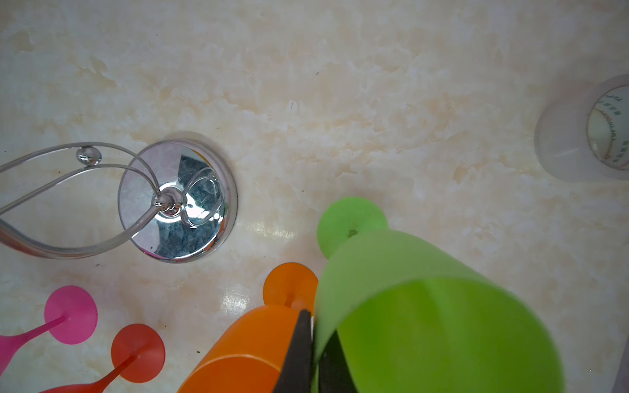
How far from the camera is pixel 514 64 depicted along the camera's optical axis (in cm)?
26.4

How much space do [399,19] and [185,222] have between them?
0.350m

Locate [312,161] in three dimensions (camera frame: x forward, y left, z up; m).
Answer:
(0.279, 0.000, 0.043)

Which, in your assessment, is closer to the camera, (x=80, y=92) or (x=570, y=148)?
(x=570, y=148)

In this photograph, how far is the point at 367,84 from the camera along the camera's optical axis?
274mm

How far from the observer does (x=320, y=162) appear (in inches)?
10.96

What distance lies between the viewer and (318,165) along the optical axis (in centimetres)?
27.8

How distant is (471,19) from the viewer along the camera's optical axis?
0.266 meters

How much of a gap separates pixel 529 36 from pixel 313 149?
0.287m

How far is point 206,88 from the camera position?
28.4 cm

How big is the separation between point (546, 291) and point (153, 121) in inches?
21.01

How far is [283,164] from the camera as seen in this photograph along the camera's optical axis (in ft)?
0.921

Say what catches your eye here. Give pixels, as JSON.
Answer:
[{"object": "green glass", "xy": [425, 306]}]

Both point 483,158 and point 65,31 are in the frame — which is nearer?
point 483,158

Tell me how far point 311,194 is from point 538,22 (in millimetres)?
332

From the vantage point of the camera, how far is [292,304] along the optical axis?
0.280m

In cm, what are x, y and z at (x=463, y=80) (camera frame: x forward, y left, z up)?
(26.8, -18.4, 13.4)
